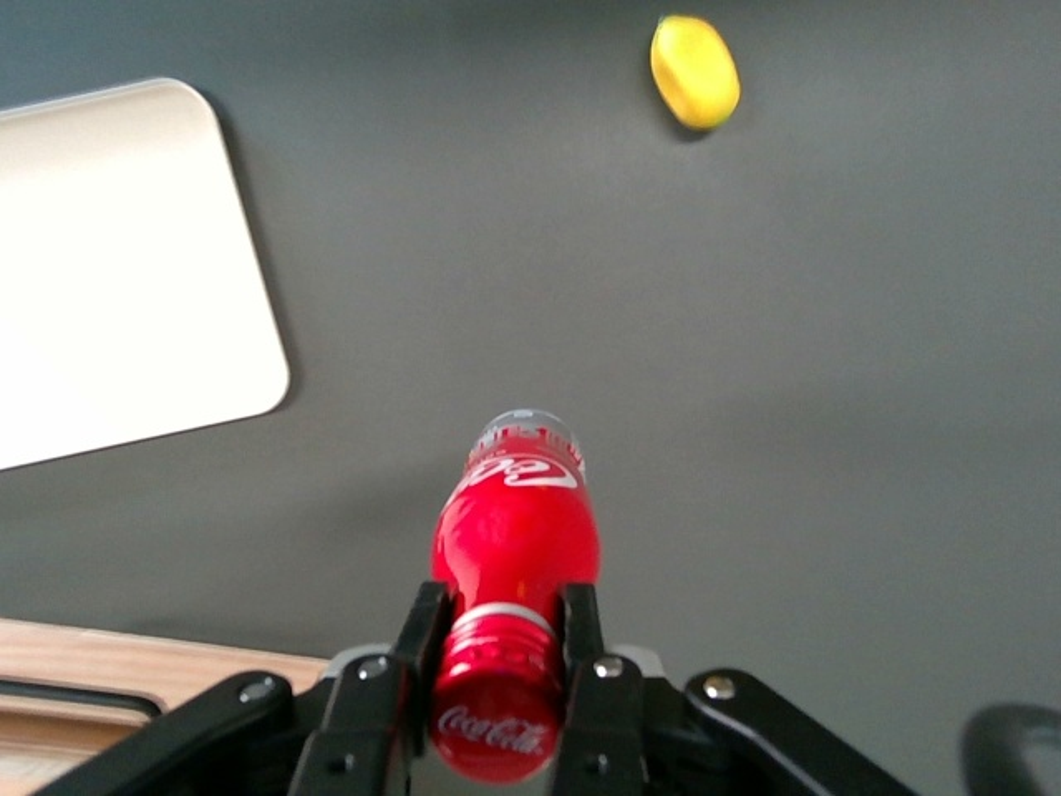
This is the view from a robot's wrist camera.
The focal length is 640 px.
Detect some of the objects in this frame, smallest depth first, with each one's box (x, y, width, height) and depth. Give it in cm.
yellow mango: [650, 15, 91, 116], 46.5 cm
white tray: [0, 80, 290, 389], 50.6 cm

